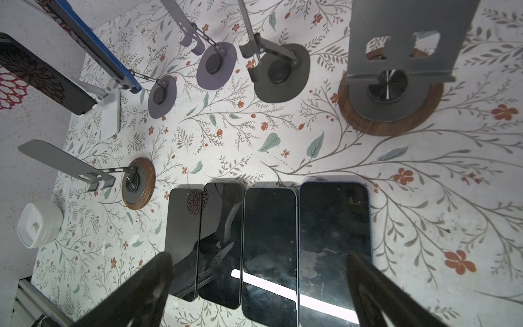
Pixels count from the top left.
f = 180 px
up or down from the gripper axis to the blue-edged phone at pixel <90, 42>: up
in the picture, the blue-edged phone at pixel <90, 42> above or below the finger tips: above
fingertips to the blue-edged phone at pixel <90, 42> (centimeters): 34
